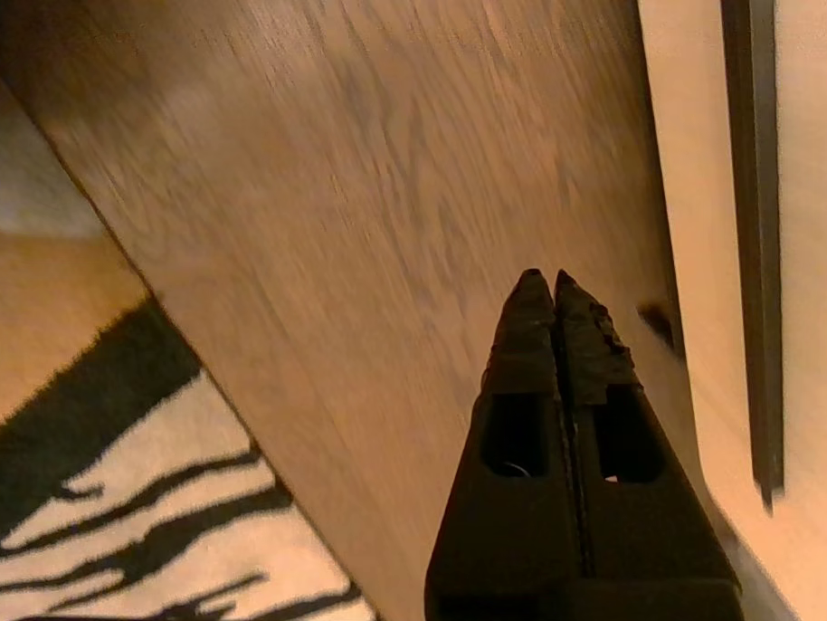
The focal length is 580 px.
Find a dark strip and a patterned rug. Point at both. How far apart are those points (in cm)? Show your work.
Dark strip: at (141, 363), depth ≈ 54.1 cm
Patterned rug: at (113, 512), depth ≈ 60.4 cm
Gap in the image plane ≈ 17.5 cm
Depth gap = 60.4 - 54.1 = 6.3 cm
Distance = sqrt(gap in the image plane^2 + depth gap^2) = sqrt(17.5^2 + 6.3^2) = 18.6 cm
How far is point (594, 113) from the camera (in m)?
0.527
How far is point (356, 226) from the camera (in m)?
0.528
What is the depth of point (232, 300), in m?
0.534
